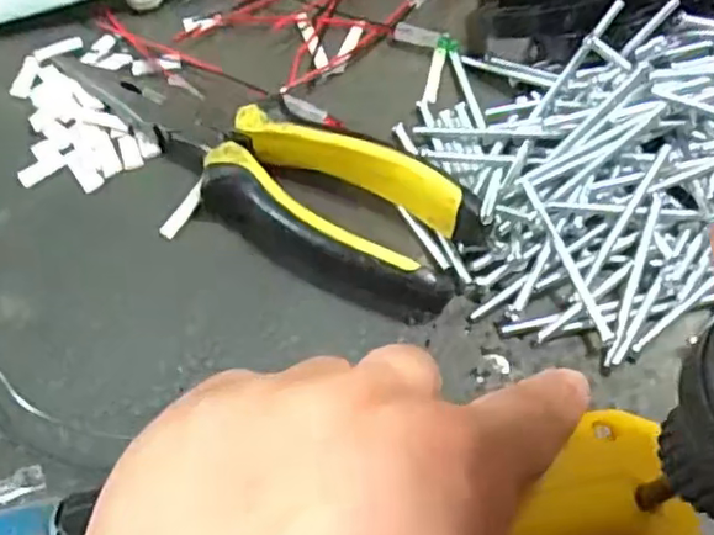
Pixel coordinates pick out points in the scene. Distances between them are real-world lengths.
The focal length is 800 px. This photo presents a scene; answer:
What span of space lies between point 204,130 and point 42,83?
0.272 feet

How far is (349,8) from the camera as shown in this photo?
1.136 ft

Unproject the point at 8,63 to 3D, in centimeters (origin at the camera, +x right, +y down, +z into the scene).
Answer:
(-14.8, -8.6, 33.6)

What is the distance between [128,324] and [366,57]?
5.90 inches

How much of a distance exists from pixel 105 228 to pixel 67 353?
5.1 centimetres

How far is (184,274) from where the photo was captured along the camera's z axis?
283mm

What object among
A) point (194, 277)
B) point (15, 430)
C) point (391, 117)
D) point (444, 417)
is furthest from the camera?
point (391, 117)

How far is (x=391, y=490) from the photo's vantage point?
15.4 cm

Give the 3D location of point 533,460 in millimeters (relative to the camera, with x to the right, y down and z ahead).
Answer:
(42, 46, 188)

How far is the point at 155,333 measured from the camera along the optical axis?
27.1 cm

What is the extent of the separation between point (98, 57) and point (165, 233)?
98mm

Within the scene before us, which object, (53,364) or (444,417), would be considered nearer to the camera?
(444,417)

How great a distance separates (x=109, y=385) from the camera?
0.259 metres

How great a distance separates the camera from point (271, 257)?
0.284 meters

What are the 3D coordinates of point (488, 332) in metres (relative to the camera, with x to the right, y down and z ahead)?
(0.043, 0.021, 0.261)

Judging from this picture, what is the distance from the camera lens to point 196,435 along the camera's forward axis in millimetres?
168

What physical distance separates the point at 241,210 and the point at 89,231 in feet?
0.192

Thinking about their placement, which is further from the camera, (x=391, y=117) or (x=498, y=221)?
(x=391, y=117)

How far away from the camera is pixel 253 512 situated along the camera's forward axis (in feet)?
0.493

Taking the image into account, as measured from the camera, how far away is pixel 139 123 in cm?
31.1

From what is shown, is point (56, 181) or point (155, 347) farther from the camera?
point (56, 181)

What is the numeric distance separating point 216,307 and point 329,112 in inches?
3.73

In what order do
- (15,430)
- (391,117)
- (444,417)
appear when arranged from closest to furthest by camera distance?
(444,417)
(15,430)
(391,117)
